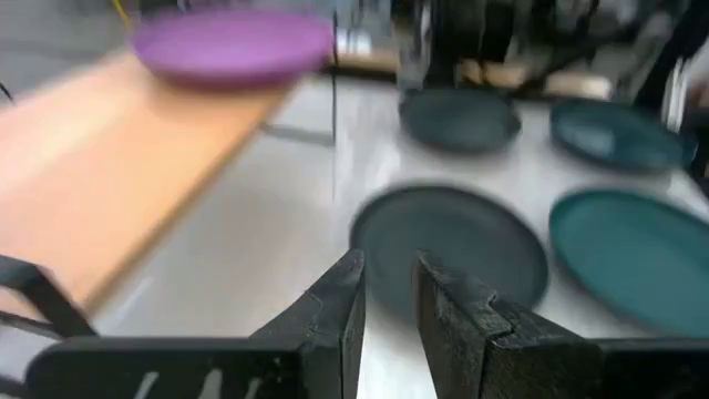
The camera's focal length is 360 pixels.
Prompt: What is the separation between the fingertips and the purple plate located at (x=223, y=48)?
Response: 0.328 m.

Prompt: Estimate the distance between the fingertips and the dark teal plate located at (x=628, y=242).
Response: 0.401 m.

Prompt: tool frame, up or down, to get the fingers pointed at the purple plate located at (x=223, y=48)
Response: Up.

